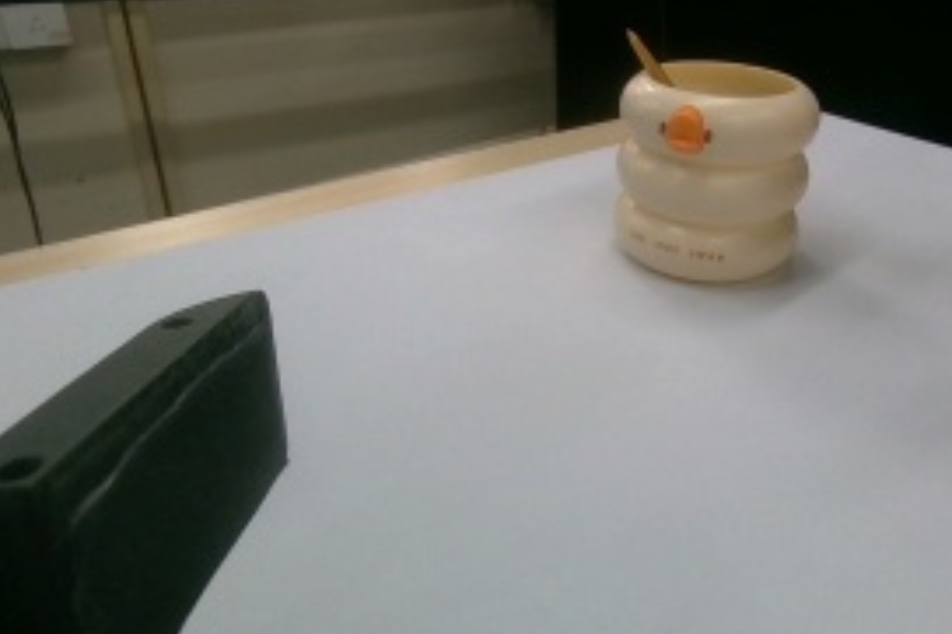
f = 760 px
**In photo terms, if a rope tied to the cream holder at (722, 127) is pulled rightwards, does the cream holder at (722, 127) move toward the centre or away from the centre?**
away from the centre

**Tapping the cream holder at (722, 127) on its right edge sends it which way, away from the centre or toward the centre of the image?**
toward the centre

